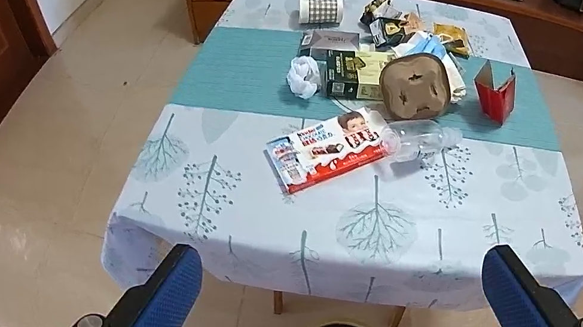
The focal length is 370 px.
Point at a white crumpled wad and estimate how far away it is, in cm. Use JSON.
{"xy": [304, 75], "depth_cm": 54.3}
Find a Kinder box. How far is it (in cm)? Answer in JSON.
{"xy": [323, 150], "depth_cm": 50.1}
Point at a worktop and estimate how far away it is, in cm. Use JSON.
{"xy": [231, 198], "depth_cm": 45.3}
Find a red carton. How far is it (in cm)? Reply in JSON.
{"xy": [497, 98], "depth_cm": 51.9}
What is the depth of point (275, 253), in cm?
41.9
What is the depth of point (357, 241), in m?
0.429
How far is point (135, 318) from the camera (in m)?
0.073
